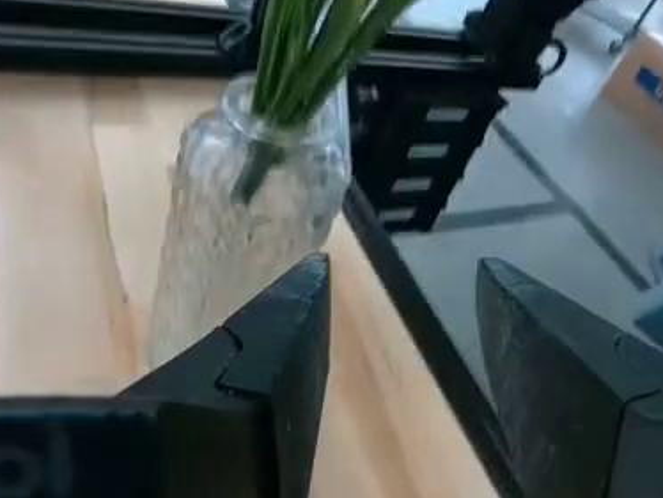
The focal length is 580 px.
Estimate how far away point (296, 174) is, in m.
0.167
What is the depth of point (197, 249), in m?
0.178
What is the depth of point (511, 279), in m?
0.094
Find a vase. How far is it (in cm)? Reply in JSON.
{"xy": [259, 176], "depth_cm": 16.3}
